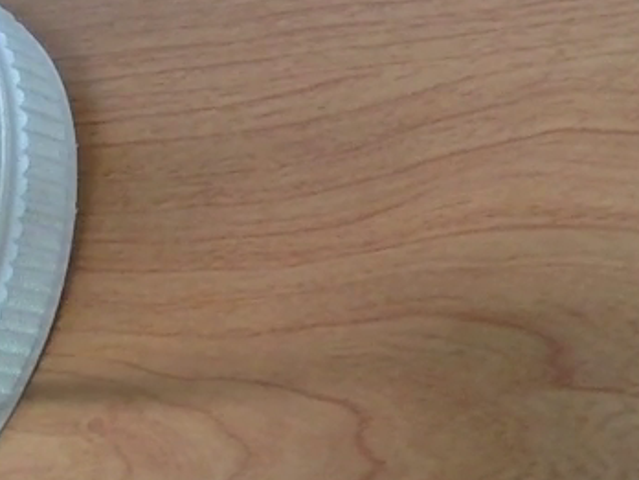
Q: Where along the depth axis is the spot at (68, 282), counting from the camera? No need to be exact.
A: 178 mm
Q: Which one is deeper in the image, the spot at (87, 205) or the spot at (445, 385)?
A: The spot at (87, 205)
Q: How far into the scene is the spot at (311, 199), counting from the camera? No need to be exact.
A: 172 mm
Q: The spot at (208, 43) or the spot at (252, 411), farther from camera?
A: The spot at (208, 43)
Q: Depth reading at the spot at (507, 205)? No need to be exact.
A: 162 mm
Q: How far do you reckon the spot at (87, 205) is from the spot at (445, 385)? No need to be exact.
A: 101 mm
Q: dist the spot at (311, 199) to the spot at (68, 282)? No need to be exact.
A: 65 mm
